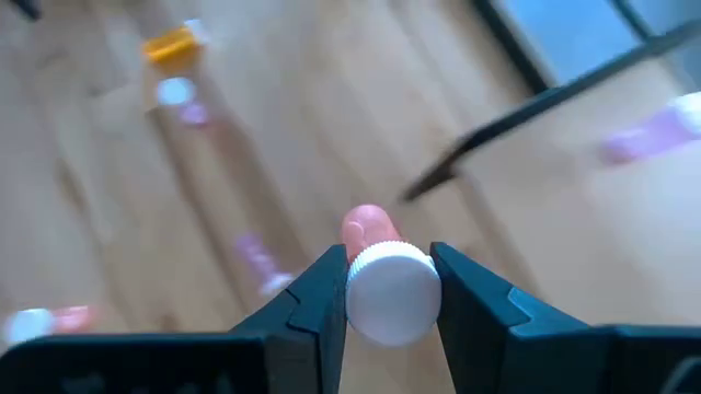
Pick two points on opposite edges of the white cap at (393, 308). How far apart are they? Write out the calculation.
True size ≈ 2.7 cm
Endpoints: (393, 241), (393, 345)
Size in the image = 345 - 241 = 104 px
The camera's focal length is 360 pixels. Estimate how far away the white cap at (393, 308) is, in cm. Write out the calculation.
Distance = focal length * true size / size in the image = 360 * 2.7 / 104 = 9.3 cm
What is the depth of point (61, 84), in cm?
38.5
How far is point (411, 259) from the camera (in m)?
0.089
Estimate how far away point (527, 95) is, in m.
0.436
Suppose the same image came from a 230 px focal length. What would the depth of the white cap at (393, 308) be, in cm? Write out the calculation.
Distance = focal length * true size / size in the image = 230 * 2.7 / 104 = 6.0 cm
